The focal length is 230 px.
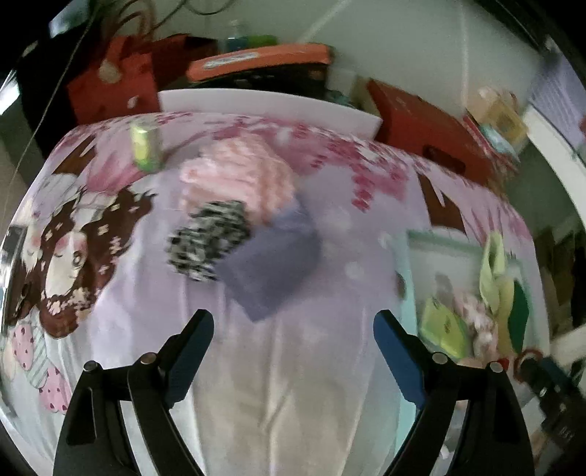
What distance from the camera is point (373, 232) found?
23.9 cm

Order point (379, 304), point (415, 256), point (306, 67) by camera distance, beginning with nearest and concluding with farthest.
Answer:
point (379, 304), point (415, 256), point (306, 67)

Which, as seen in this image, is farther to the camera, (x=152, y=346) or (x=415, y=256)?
(x=415, y=256)

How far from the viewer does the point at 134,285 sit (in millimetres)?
164

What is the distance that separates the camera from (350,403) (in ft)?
0.493

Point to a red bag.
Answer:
(110, 84)

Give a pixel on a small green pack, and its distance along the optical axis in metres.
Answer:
[147,150], 0.202 metres

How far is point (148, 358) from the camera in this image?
6.6 cm

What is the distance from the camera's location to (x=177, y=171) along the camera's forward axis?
0.769 feet

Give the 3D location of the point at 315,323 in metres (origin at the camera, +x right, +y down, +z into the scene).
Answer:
(0.020, 0.059, 0.180)

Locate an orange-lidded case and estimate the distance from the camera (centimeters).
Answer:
(256,62), 25.6 centimeters

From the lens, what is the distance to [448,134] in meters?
0.369

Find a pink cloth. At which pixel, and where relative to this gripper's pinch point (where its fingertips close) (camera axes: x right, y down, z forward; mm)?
(238, 176), offset (-52, -108, 76)

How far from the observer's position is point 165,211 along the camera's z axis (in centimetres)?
20.5

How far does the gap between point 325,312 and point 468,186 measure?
1.333ft

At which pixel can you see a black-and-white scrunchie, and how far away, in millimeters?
(209, 240), 149 millimeters

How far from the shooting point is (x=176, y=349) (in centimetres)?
7.4

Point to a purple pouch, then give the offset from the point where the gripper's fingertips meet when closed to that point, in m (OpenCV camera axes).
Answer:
(273, 267), offset (-0.013, -0.024, 0.028)

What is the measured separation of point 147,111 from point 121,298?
15.32 inches

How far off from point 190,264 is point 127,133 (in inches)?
12.12

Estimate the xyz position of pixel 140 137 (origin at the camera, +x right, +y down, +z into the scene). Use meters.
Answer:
(-0.173, -0.130, 0.190)

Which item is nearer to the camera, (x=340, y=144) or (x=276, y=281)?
(x=276, y=281)

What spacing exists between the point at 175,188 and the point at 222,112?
200 mm
